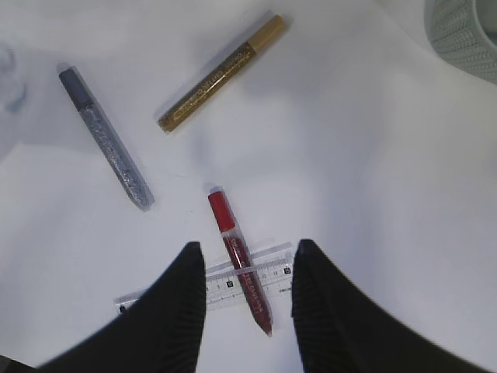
Picture this frame reflected across its horizontal center line. On which side of the gold glue pen at (272, 30), right or left, does the silver glue pen at (109, 143) land? -> left
Which way would a fan aimed from the red glue pen at (231, 236) at the silver glue pen at (109, 143) push the air, left or right as seen by the camera? -> left
